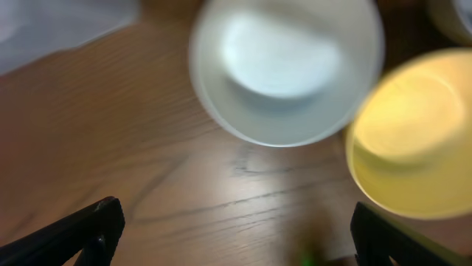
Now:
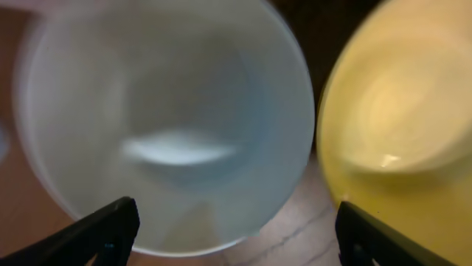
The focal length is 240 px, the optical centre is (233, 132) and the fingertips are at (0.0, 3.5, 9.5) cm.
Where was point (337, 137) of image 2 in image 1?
[356, 121]
